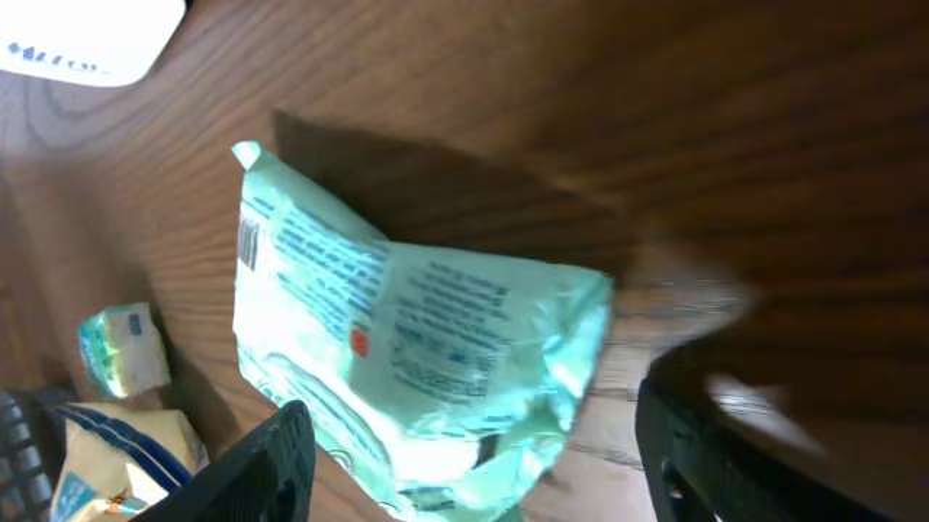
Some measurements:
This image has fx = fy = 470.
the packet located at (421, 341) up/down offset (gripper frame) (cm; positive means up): +1.0
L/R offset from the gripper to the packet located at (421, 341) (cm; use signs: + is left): +0.9
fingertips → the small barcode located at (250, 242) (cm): 8.8
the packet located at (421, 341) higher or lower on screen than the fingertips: higher
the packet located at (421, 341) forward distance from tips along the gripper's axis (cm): 1.7
